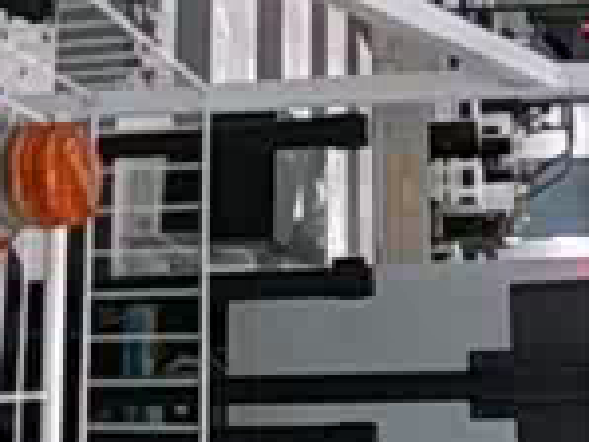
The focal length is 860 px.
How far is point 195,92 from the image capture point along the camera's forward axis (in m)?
0.547

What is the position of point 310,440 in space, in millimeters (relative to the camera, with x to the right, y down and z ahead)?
(34, 413, 1611)

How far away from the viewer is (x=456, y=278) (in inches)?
83.90

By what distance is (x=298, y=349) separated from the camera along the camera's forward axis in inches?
88.01

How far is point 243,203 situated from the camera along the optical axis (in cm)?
238.0

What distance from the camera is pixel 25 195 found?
305mm

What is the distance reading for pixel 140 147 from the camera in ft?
5.897

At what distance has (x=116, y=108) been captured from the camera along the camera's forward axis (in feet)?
1.855

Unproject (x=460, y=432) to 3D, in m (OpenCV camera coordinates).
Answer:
(0.410, 0.519, 2.055)

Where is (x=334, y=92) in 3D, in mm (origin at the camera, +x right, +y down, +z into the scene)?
(26, -79, 528)

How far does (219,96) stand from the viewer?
545 mm

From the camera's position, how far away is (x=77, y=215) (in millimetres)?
314

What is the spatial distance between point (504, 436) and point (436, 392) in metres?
0.784
